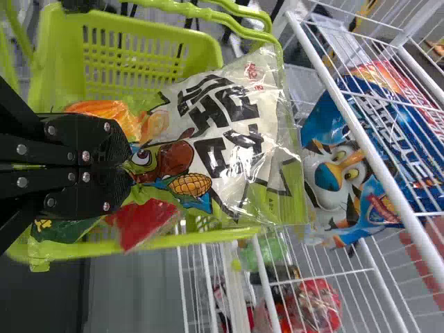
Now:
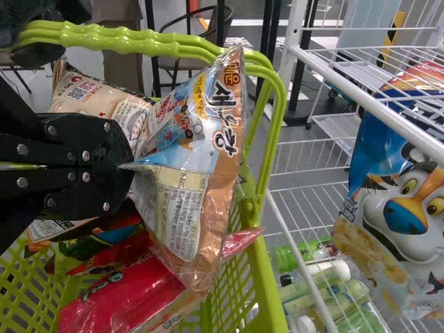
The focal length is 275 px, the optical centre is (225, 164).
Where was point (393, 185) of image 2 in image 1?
[328, 152]
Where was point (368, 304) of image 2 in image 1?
[280, 234]
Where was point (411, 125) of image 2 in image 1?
[355, 120]
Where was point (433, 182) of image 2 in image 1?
[356, 157]
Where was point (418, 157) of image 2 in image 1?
[351, 137]
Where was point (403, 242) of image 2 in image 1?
[320, 194]
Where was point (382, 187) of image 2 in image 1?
[320, 152]
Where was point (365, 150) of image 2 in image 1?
[317, 119]
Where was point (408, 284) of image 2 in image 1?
[314, 222]
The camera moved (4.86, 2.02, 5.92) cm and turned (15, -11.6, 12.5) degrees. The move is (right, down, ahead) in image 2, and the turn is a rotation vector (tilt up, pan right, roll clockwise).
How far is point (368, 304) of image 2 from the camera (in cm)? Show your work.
Same point in image 1: (280, 234)
Lens distortion: small
With the camera's turn undone = (280, 234) rotated by (-15, 11.6, -12.5) degrees = (377, 303)
Parallax in x = 377 − 368 = 9 px, too small to triangulate
Depth by eye ≈ 60.0 cm
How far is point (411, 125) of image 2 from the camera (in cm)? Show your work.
Same point in image 1: (355, 120)
Lens distortion: small
With the camera's turn undone = (355, 120) rotated by (-15, 11.6, -12.5) degrees = (421, 155)
Parallax in y = 155 − 125 = 30 px
Pixels from centre = 155 − 164 = -9 px
Depth = (focal length × move down − pixels from centre × move ahead) / parallax = (275 × 2.02 − (-9) × 5.92) / 30 = (555.5 − (-53.28)) / 30 = 608.78 / 30 = 20.3 cm
